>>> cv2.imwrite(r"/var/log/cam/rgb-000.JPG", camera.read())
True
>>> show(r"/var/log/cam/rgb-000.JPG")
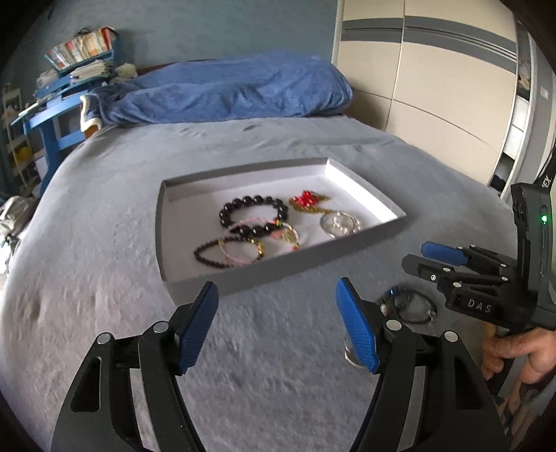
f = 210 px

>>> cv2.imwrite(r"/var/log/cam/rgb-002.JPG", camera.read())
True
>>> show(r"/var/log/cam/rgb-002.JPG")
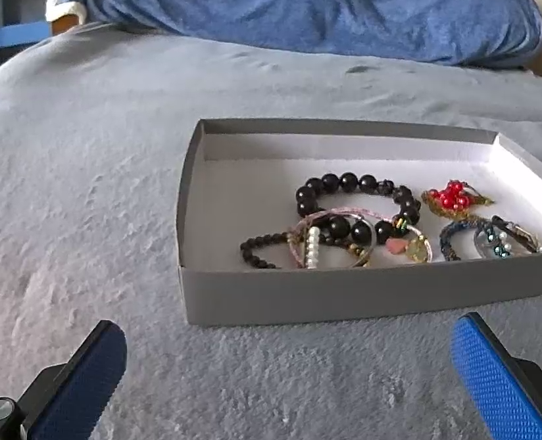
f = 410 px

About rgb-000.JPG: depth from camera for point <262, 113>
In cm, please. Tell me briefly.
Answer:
Looks like 89.4 cm.
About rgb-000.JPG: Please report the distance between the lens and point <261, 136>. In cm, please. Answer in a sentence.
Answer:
I'd say 58.1 cm.
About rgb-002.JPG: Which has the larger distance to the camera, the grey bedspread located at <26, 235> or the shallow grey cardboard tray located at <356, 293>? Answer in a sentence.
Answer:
The grey bedspread is the more distant one.
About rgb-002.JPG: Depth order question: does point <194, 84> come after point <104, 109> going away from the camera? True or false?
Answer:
True
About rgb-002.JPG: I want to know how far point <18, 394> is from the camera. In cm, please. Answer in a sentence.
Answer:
Point <18, 394> sits about 14.1 cm away.
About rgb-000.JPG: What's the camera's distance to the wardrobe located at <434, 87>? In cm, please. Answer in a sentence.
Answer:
The depth is 84.8 cm.
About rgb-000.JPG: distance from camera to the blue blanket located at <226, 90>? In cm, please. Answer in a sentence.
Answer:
The blue blanket located at <226, 90> sits about 82.2 cm away.
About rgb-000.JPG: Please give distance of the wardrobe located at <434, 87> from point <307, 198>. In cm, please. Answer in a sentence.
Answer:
It's about 138.8 cm.
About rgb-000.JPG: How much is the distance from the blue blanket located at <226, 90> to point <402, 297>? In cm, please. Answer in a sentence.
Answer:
It comes to 102.3 cm.
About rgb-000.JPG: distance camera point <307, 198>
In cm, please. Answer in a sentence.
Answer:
It's about 30.2 cm away.
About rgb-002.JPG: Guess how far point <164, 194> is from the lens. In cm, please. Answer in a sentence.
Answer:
The depth is 29.1 cm.
